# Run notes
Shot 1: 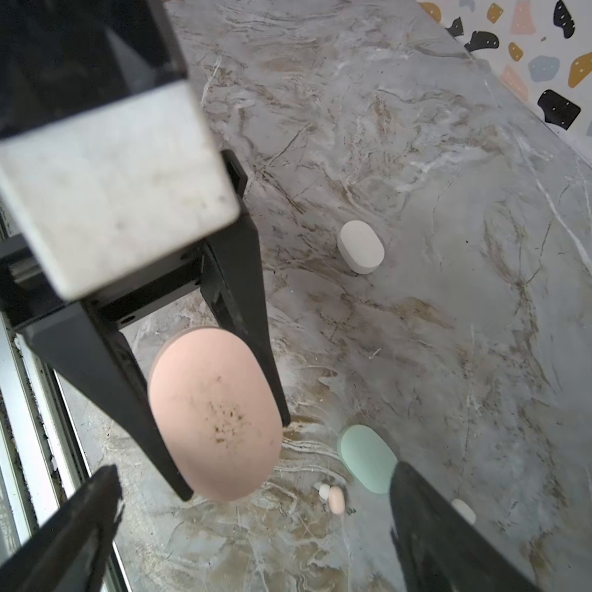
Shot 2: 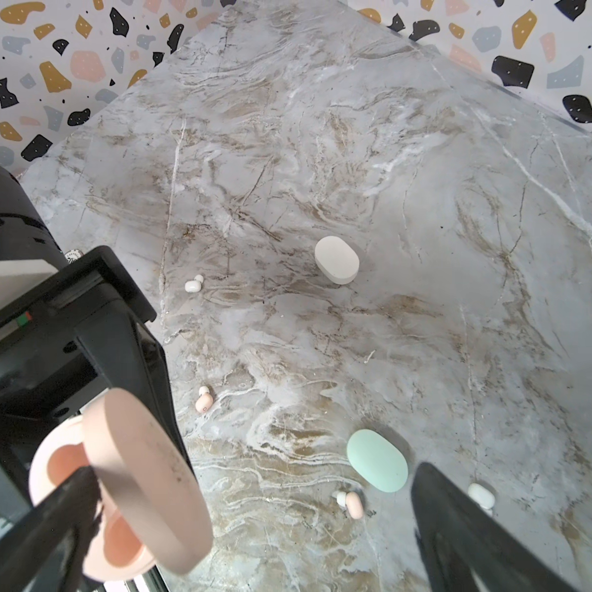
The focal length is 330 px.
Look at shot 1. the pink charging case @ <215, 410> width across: 4.0 cm
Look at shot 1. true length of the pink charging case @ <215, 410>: 5.8 cm
